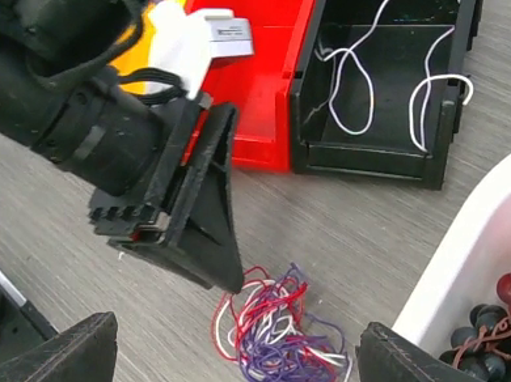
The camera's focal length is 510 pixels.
Q: Along the approach vector, what's the offset from the TCP to the black bin at pixel (x=400, y=54) (centimetres)? No need to be exact. Just the number. Write N/A for anything that's not in the picture.
A: 36
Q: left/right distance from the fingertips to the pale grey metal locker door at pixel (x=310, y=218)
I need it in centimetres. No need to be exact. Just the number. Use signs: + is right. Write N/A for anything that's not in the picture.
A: N/A
